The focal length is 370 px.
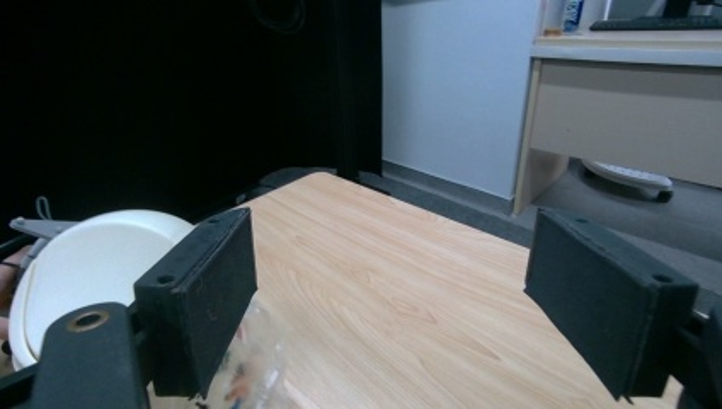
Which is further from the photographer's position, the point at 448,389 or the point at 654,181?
the point at 654,181

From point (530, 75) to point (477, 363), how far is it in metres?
1.270

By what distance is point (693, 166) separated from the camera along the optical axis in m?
1.124

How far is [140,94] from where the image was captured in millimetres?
1241

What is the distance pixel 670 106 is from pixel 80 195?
6.098 feet

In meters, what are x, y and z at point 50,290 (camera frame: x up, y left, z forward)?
(-0.052, 0.188, 0.223)

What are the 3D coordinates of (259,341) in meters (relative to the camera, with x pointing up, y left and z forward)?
(-0.112, 0.082, 0.300)

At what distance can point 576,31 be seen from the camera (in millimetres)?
1310

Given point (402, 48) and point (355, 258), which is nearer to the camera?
point (355, 258)

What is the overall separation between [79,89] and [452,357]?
1297 millimetres

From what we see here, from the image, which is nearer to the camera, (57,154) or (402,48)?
(57,154)

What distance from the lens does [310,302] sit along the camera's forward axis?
0.440 m

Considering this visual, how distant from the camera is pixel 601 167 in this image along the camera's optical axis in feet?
5.670

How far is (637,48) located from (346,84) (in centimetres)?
101.9

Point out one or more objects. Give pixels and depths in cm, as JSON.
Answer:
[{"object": "bin", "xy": [94, 263], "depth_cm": 22.3}]

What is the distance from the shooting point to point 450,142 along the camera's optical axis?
1.688 metres

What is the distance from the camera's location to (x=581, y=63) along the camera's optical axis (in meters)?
1.211

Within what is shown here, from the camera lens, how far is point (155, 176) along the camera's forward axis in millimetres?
1366
